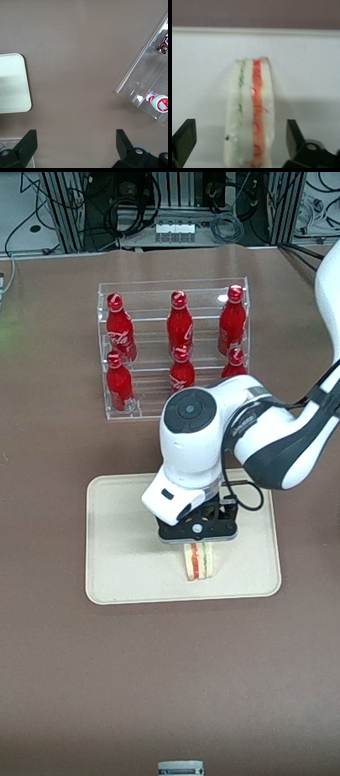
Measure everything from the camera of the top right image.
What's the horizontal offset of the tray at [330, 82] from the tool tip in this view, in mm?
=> 118 right
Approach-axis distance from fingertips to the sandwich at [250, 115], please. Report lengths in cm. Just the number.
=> 4.3
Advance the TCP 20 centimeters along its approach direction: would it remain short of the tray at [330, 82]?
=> No
